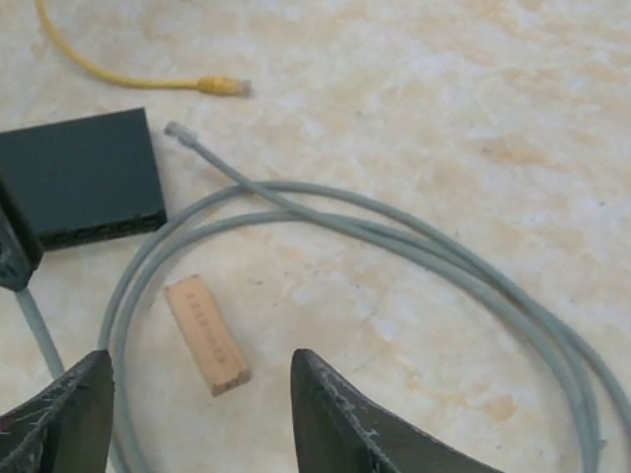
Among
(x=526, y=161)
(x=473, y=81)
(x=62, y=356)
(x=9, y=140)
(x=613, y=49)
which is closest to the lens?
(x=62, y=356)

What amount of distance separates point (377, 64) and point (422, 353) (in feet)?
0.870

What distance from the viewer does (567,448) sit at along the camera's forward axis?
36.1cm

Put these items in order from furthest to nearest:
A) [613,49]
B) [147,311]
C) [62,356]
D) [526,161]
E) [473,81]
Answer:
[613,49] → [473,81] → [526,161] → [147,311] → [62,356]

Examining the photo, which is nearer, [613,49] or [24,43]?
[24,43]

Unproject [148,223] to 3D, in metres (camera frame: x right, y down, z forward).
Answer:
(-0.115, -0.009, 0.407)

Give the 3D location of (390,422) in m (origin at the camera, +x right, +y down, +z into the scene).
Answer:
(0.012, 0.030, 0.100)

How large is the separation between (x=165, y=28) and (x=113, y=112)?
11.1cm

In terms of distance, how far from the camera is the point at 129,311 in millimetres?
377

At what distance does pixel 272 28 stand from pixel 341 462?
51.4 centimetres

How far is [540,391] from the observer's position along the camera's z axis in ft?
1.245

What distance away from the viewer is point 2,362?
34.7 cm

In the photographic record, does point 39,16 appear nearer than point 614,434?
No

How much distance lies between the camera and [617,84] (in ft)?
1.798

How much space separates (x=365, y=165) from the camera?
0.470 metres

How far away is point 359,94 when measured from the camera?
514mm

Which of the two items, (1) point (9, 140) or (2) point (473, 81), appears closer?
(1) point (9, 140)

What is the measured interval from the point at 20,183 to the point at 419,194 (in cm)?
28.5

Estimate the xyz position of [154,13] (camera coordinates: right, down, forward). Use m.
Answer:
(-0.149, -0.206, 0.554)

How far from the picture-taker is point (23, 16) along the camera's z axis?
538 mm

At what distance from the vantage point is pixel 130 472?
320 mm

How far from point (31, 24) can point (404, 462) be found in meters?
0.572

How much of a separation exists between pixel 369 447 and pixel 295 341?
0.970 feet
